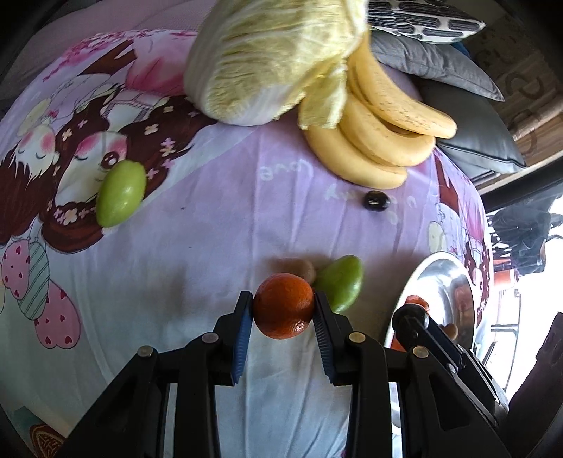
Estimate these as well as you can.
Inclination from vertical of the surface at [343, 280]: 72 deg
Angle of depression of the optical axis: 66 deg
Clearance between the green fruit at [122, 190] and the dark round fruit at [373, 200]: 198 millimetres
